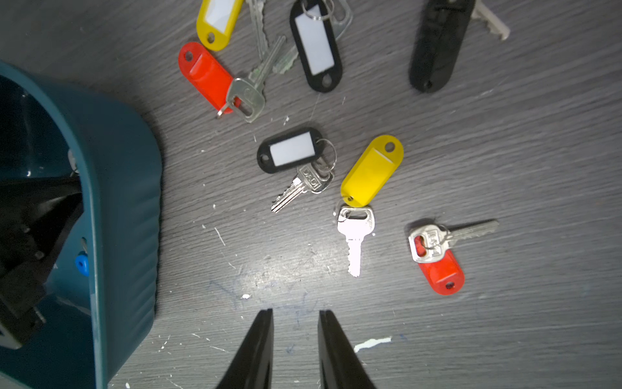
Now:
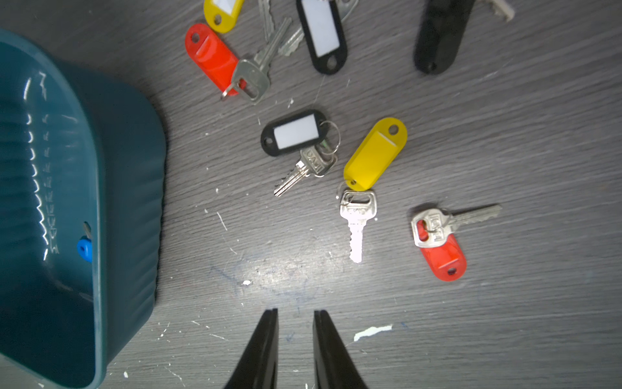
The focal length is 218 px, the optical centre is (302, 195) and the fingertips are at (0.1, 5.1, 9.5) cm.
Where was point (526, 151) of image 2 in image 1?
[522, 167]
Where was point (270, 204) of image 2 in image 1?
[268, 220]
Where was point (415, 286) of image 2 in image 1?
[413, 299]
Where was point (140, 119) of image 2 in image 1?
[135, 139]
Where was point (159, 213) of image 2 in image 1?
[157, 228]
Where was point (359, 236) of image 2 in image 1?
[357, 251]
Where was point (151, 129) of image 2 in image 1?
[146, 146]
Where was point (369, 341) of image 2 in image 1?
[368, 353]
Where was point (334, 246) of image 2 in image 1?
[333, 260]
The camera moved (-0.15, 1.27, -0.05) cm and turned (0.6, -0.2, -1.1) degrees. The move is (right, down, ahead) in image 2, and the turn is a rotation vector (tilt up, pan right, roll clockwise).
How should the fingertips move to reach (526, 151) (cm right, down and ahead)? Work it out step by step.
Match in image 1: (522, 167)
Lens distortion: small
With the camera's turn undone = (522, 167) rotated by (-0.6, 0.2, 1.1) degrees = (524, 173)
Shift in y = 173 − 151 = 22 px
Pixels from centre = 173 − 195 = -22 px
Depth = (focal length × move down − pixels from centre × move ahead) ÷ shift = (218 × 1.27 − (-22) × (-0.05)) ÷ 22 = (276.86 − 1.1) ÷ 22 = 275.76 ÷ 22 = 12.5 cm
Right of the camera = (x − centre x) × depth ÷ focal length = (526 − 302) × 12.5 ÷ 218 = 12.8 cm
Down from the camera = (y − centre y) × depth ÷ focal length = (151 − 195) × 12.5 ÷ 218 = -2.5 cm
Offset = (right, down, depth) − fingertips = (12.8, -2.5, 12.5) − (0.1, 5.1, 9.5) = (12.7, -7.6, 3.0) cm
Would closing now pinch that exact spot? no
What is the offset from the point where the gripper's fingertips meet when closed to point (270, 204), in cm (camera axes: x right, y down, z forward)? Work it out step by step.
Match in image 1: (268, 220)
Lens distortion: small, but non-square pixels can throw off triangulation
Depth ≈ 17.2 cm
Right of the camera = (x − centre x) × depth ÷ focal length = (270 − 302) × 17.2 ÷ 218 = -2.5 cm
Down from the camera = (y − centre y) × depth ÷ focal length = (204 − 195) × 17.2 ÷ 218 = 0.7 cm
Offset = (right, down, depth) − fingertips = (-2.5, 0.7, 17.2) − (0.1, 5.1, 9.5) = (-2.6, -4.4, 7.7) cm
Would closing now pinch that exact spot? no
